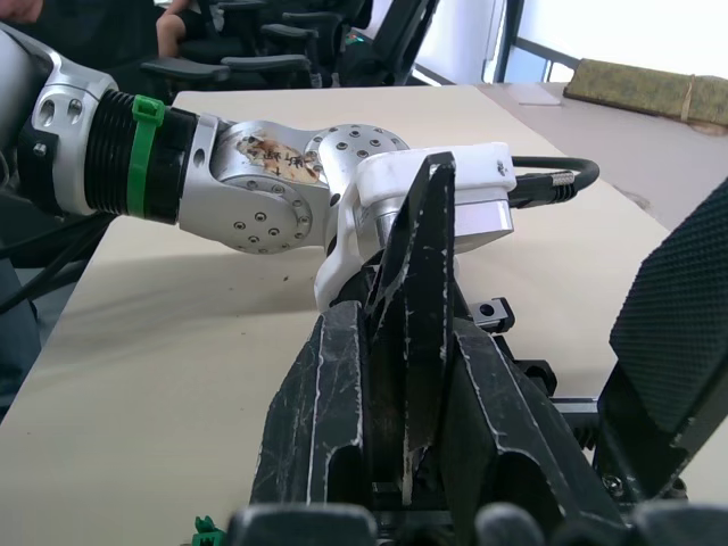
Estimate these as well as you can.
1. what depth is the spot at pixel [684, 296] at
The depth is 7.9 cm.
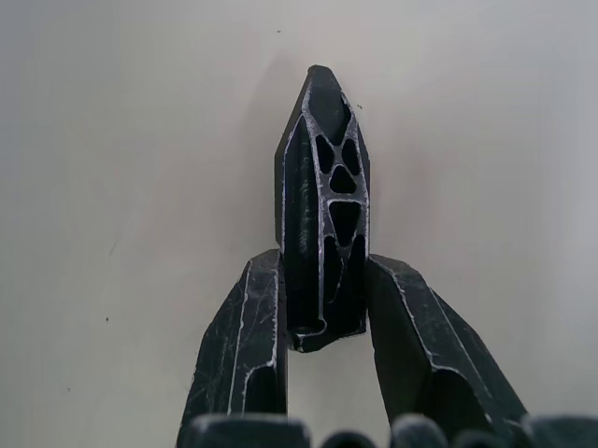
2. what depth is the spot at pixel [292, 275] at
The depth is 9.0 cm.
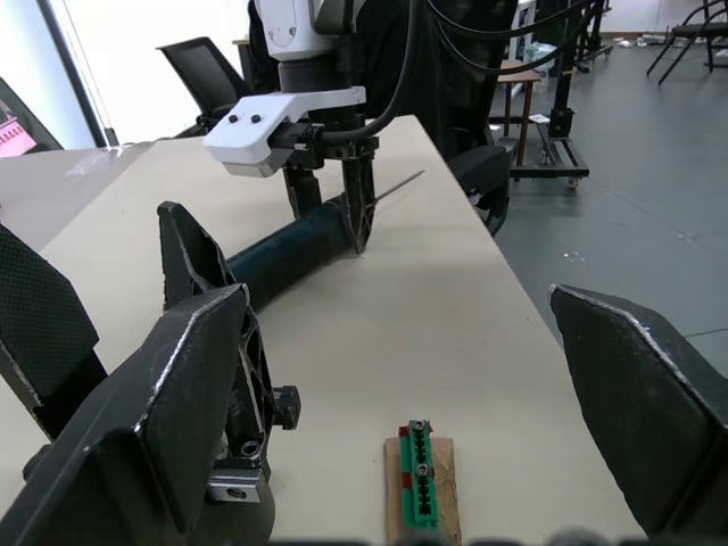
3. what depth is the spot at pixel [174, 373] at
The depth is 6.6 cm.
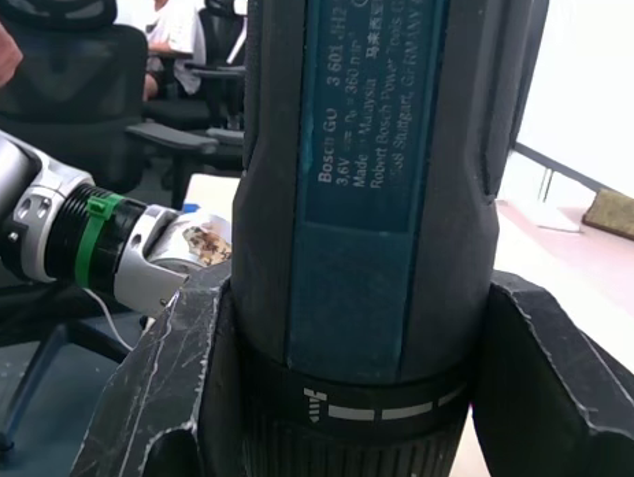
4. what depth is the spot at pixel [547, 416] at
The depth is 6.3 cm.
